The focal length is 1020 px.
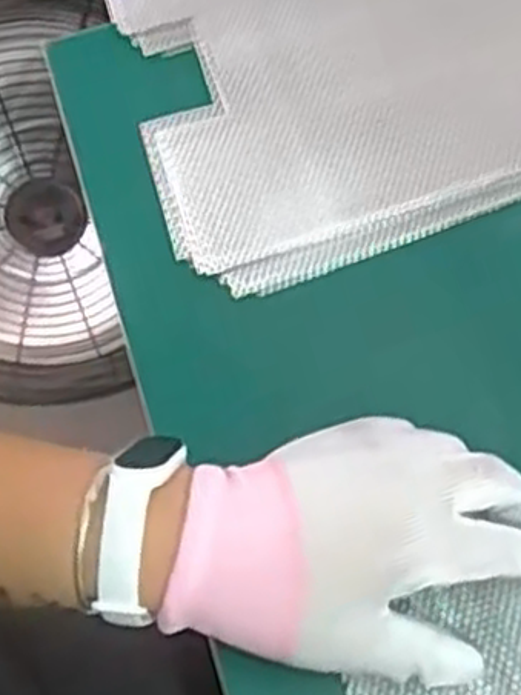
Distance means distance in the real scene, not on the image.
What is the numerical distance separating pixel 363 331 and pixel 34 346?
0.643 meters

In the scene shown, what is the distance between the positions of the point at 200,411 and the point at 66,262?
1.811 feet

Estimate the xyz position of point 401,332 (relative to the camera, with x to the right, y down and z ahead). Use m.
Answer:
(0.077, -0.009, 0.554)

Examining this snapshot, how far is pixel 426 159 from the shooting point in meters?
0.520

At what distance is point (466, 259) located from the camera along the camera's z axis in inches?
20.78

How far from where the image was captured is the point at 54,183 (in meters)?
1.042

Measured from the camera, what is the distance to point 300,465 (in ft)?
1.404

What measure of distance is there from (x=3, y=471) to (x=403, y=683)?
18.3 centimetres

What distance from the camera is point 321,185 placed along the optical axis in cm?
52.4

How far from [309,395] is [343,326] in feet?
0.142

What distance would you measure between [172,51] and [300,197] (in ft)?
0.413

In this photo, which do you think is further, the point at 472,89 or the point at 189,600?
the point at 472,89

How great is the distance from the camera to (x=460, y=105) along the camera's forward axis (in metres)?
0.528

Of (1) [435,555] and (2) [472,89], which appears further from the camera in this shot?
(2) [472,89]

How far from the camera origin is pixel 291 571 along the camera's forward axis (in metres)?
0.403

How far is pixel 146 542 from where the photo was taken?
1.343 feet

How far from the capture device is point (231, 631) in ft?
1.339

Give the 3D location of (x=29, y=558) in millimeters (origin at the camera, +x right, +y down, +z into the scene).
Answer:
(-87, 79, 414)

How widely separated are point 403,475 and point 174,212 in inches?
7.72

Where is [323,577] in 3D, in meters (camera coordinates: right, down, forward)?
(0.025, 0.087, 0.401)
